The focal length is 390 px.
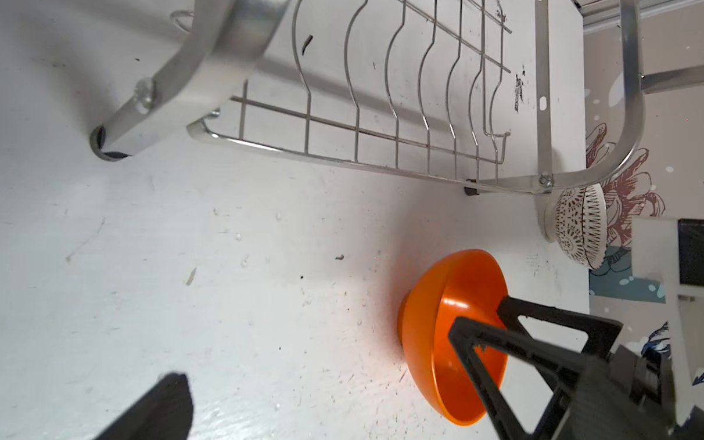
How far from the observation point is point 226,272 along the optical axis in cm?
22.0

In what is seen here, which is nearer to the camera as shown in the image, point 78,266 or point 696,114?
point 78,266

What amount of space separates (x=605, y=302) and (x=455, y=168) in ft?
1.766

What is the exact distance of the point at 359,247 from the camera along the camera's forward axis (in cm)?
28.7

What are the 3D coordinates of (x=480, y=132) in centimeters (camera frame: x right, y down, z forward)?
(13.7, -8.8, 40.0)

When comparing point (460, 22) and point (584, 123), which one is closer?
point (460, 22)

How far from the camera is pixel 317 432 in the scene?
26.7 cm

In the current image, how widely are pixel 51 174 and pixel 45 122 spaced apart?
0.065 feet

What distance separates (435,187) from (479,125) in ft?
0.339

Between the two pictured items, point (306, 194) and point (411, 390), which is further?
point (411, 390)

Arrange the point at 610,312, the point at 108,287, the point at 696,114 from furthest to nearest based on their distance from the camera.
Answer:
the point at 610,312 → the point at 696,114 → the point at 108,287

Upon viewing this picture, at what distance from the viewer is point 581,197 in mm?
470

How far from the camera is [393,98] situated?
30.3 centimetres

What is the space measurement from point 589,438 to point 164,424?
0.093 metres

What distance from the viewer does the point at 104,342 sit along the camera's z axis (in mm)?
185

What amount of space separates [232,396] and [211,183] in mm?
106

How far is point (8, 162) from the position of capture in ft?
0.519

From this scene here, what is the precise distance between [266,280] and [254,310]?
0.016 m

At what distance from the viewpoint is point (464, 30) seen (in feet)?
1.232

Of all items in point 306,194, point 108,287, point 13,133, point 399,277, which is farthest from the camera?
point 399,277

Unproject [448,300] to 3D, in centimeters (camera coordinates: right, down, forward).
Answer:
(8.2, 6.2, 33.7)

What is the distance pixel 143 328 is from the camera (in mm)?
195

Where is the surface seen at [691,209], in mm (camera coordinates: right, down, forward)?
(564, -16, 613)
